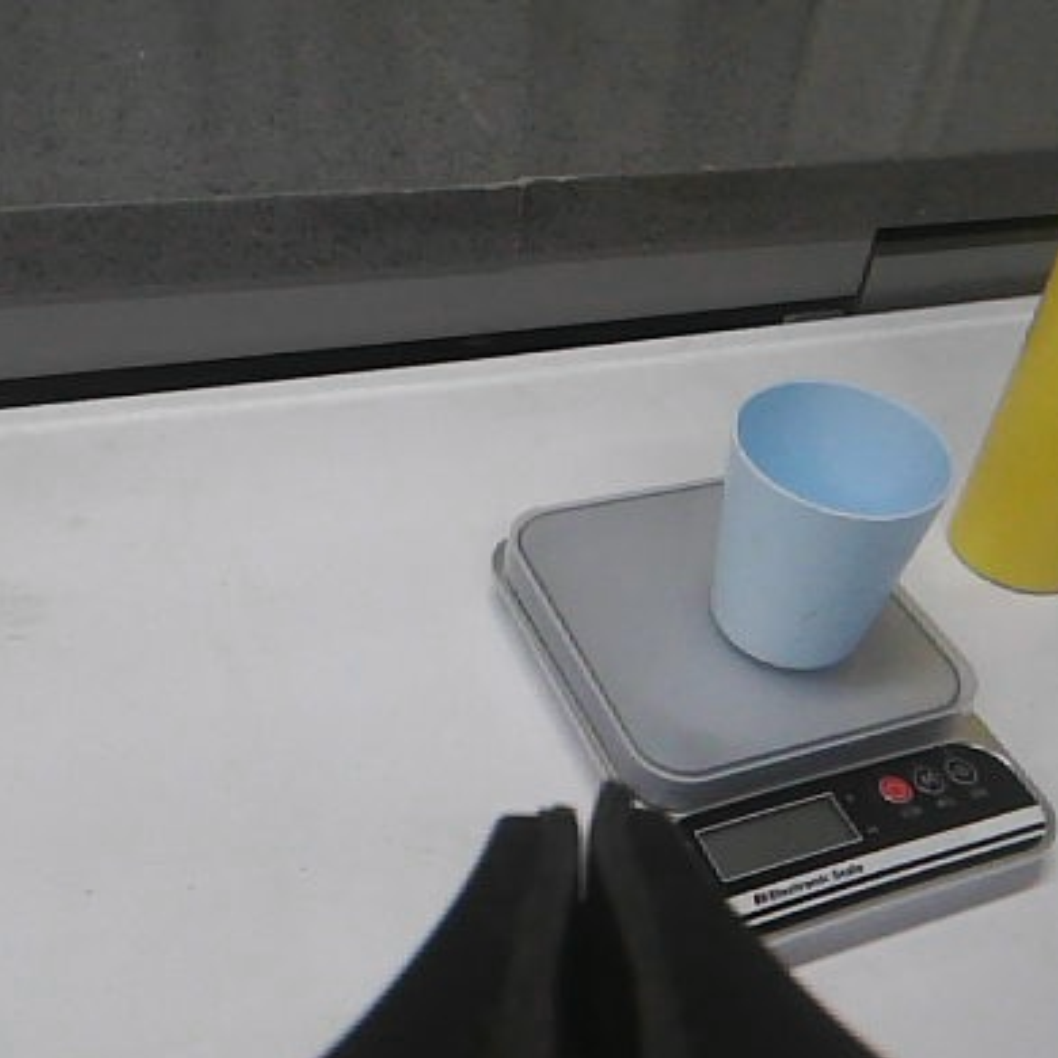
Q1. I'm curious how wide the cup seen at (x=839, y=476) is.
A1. My estimate is 6 centimeters.

